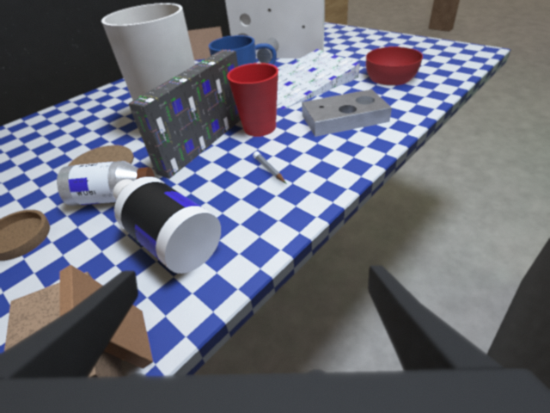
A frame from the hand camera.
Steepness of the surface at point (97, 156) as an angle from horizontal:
0 degrees
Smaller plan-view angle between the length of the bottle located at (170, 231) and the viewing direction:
43 degrees
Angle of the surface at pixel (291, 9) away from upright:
0 degrees
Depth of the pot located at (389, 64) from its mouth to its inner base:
4 centimeters
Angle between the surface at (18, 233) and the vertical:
90 degrees
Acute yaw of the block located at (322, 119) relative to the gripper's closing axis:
12 degrees
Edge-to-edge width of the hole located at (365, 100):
3 centimeters
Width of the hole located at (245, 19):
3 centimeters
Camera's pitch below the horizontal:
42 degrees
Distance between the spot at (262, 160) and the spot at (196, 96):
13 centimeters
